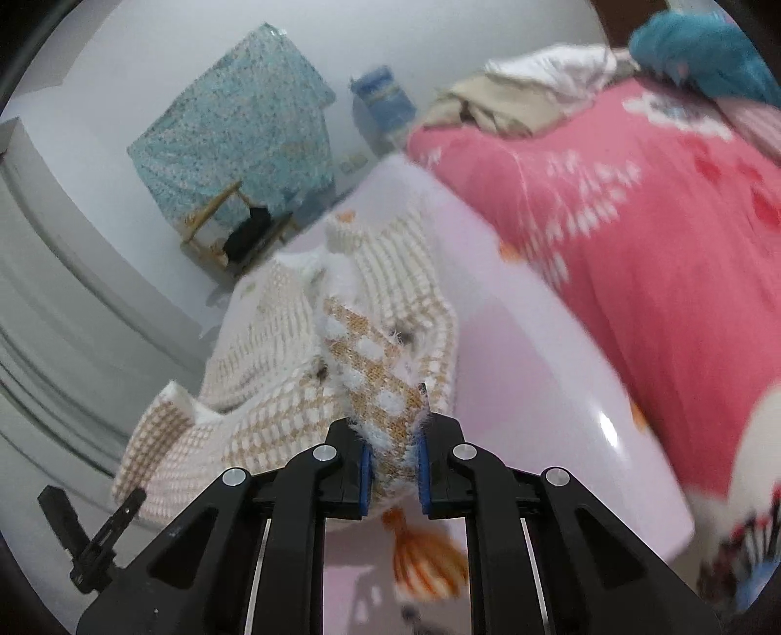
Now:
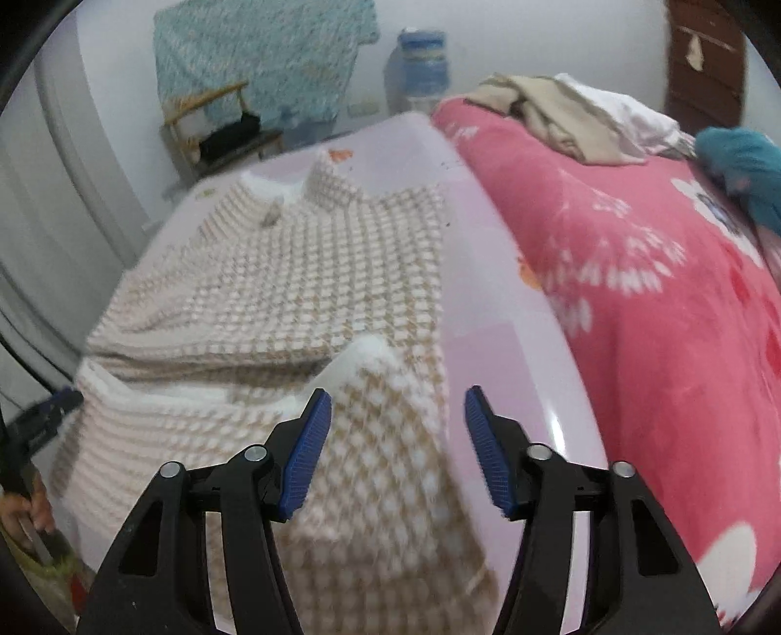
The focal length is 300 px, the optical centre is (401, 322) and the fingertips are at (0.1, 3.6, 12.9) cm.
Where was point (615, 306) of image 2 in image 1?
[581, 248]
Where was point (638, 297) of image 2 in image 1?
[597, 232]
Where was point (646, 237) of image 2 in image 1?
[597, 174]
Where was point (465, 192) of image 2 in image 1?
[446, 210]
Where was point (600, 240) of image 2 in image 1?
[556, 199]
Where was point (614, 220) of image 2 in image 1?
[566, 175]
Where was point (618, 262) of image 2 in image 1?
[574, 211]
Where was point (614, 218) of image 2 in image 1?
[566, 172]
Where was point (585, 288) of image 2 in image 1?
[555, 245]
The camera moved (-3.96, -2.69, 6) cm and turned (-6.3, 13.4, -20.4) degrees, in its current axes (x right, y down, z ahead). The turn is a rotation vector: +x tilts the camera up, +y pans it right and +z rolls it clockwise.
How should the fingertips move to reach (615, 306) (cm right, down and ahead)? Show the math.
In image 1: (581, 248)
Lens distortion: too large to triangulate
Depth ~ 17.5 cm
Right of the camera ~ 15.4 cm
Down from the camera ~ -1.2 cm
From the fingertips = (right, down, depth) - fingertips = (15.4, -1.2, 17.5) - (0.1, 3.6, 12.9) = (15.3, -4.8, 4.6) cm
Between the fingers? no
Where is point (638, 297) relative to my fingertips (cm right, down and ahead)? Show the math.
In image 1: (597, 232)
Lens distortion: too large to triangulate
Depth ~ 16.8 cm
Right of the camera ~ 17.4 cm
Down from the camera ~ -1.8 cm
From the fingertips = (right, down, depth) - fingertips = (17.4, -1.8, 16.8) - (0.1, 3.6, 12.9) = (17.3, -5.4, 3.9) cm
Between the fingers? no
